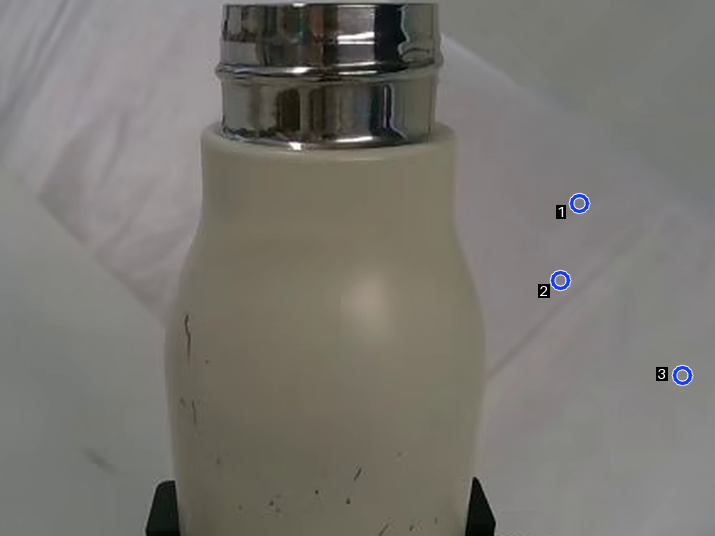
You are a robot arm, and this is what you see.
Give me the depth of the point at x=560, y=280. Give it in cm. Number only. 48.6
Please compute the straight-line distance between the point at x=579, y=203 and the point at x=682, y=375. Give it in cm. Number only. 13.4
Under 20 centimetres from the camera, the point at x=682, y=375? No
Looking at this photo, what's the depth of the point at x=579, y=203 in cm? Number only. 48.3
